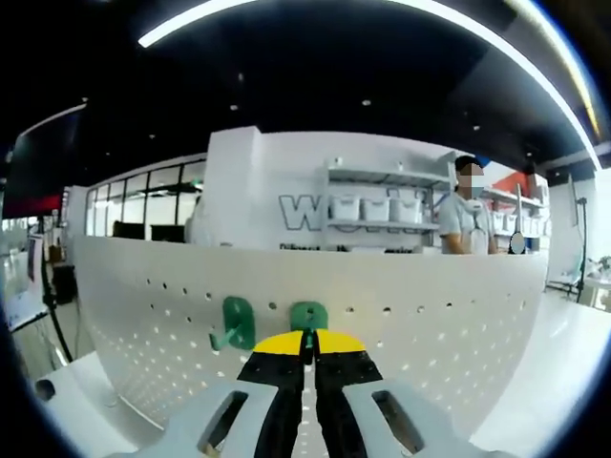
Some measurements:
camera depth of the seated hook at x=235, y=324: 5.2 inches.
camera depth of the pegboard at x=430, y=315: 4.7 inches.
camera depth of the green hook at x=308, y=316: 4.9 inches.
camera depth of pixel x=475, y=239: 38.5 inches.
